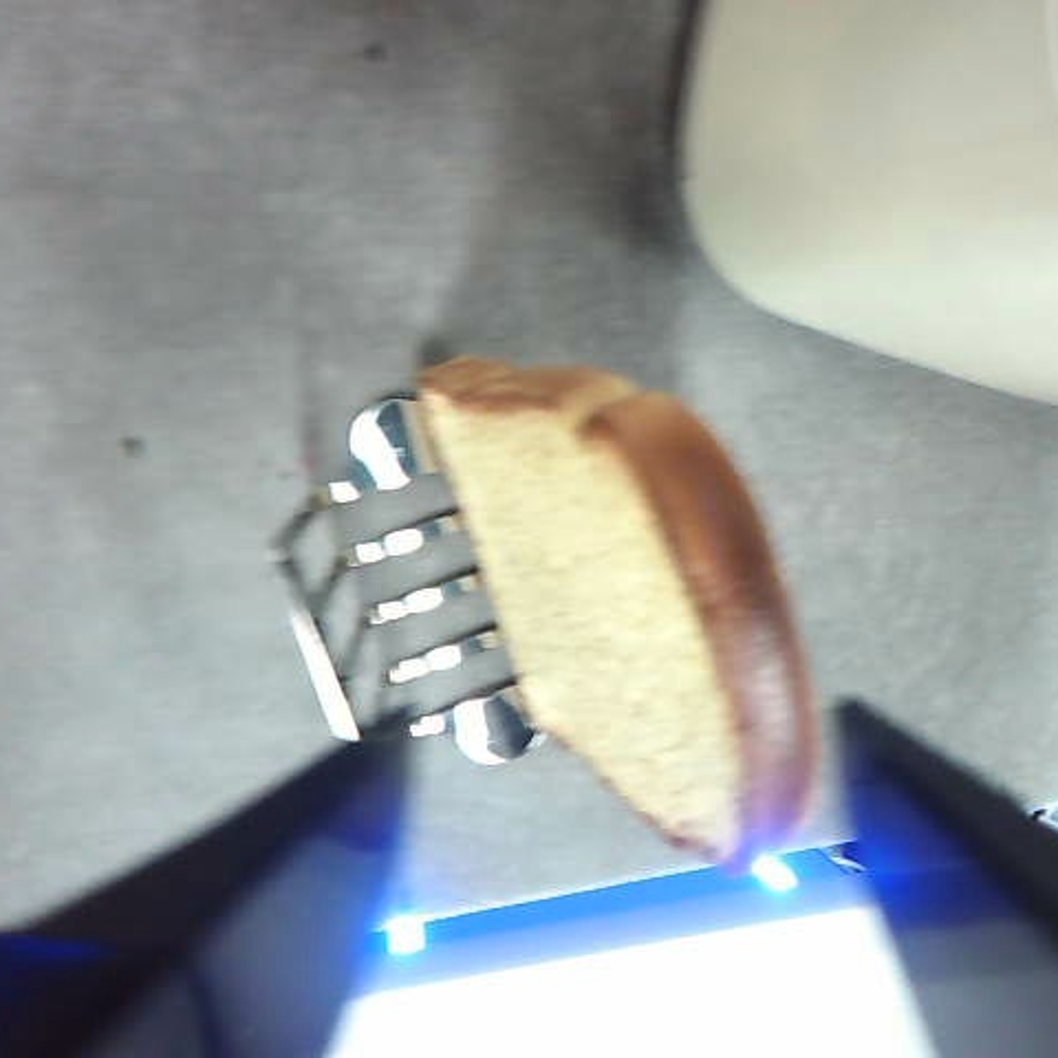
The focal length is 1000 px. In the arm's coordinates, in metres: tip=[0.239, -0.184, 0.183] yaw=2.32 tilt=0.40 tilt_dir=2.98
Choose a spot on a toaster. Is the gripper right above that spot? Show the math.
Toaster: pixel (898, 199)
Spot straight below the gripper: (443, 557)
Gap right in the image ≈ 0.072 m
Gap up in the image ≈ 0.082 m
Image right, in the arm's axes = (cos(yaw), sin(yaw)) = (cos(2.32), sin(2.32)) = (-0.681, 0.732)
Image up, in the arm's axes = (-sin(yaw), cos(yaw)) = (-0.732, -0.681)
Move = gap right * image right + gap up * image up = 0.072 * (-0.681, 0.732) + 0.082 * (-0.732, -0.681) = (-0.109, -0.003) m
New position = tip + move = (0.239, -0.184) + (-0.109, -0.003) = (0.130, -0.187) m
Length of the move = sqrt((-0.109)^2 + (-0.003)^2) = 0.109 m
Lined up (within 0.02 m)? 0.109 >= 0.02, so no
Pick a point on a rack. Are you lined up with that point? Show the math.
Rack: pixel (380, 598)
Spot straight below the gripper: (443, 557)
Gap right in the image ≈ -0.019 m
Gap up in the image ≈ -0.011 m
Image right, in the arm's axes = (cos(yaw), sin(yaw)) = (cos(2.32), sin(2.32)) = (-0.681, 0.732)
Image up, in the arm's axes = (-sin(yaw), cos(yaw)) = (-0.732, -0.681)
Move = gap right * image right + gap up * image up = -0.019 * (-0.681, 0.732) + (-0.011) * (-0.732, -0.681) = (0.021, -0.006) m
New position = tip + move = (0.239, -0.184) + (0.021, -0.006) = (0.260, -0.190) m
Length of the move = sqrt(0.021^2 + (-0.006)^2) = 0.022 m
Lined up (within 0.02 m)? 0.022 >= 0.02, so no
